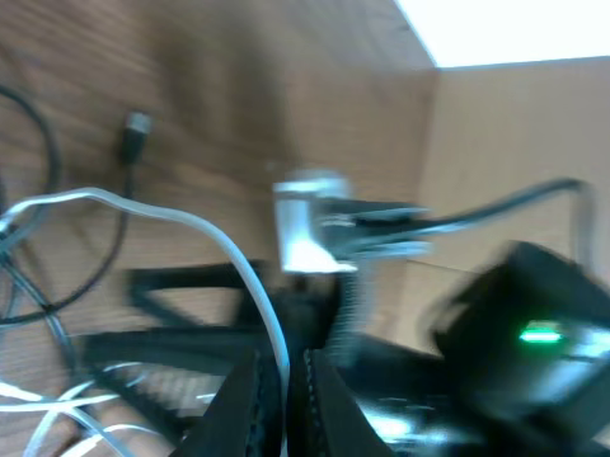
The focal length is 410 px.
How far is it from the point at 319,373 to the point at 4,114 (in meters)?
0.23

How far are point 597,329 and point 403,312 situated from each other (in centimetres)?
80.8

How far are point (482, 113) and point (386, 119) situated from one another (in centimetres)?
26.8

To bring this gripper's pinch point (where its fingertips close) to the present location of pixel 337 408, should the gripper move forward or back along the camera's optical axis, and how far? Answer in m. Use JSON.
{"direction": "back", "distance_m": 0.028}

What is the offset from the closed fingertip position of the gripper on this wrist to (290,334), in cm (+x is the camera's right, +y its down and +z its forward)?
(-0.1, 1.0, 7.5)

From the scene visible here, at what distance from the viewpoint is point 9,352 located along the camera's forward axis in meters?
0.23

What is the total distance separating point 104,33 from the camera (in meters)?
0.26

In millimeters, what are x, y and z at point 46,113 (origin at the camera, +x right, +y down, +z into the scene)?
(-152, -67, 234)

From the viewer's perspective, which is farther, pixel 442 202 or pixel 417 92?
pixel 442 202

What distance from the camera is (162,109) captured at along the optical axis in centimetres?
30.5

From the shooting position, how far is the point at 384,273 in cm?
79.3

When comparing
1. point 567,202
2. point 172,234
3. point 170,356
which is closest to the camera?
point 170,356

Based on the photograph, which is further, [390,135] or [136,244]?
[390,135]

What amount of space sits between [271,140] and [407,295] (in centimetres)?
60.7

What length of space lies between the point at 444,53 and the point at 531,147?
0.806 feet

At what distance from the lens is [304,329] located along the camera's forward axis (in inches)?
6.97

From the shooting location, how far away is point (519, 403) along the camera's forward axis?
159 mm

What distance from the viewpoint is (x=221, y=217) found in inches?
14.89

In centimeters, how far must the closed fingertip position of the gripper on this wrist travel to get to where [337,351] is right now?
9.0

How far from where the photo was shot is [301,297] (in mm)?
189

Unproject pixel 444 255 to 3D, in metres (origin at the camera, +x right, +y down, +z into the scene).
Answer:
(0.292, 0.058, 0.882)

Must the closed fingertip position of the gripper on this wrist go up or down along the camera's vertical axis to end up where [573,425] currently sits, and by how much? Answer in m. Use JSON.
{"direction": "down", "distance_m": 0.041}

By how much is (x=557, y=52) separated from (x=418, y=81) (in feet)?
0.79

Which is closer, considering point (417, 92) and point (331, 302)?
point (331, 302)

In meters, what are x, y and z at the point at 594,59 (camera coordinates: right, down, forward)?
(0.511, -0.300, 0.745)

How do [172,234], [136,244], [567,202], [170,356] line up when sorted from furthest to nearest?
[567,202]
[172,234]
[136,244]
[170,356]

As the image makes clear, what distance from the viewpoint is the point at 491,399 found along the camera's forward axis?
163 mm
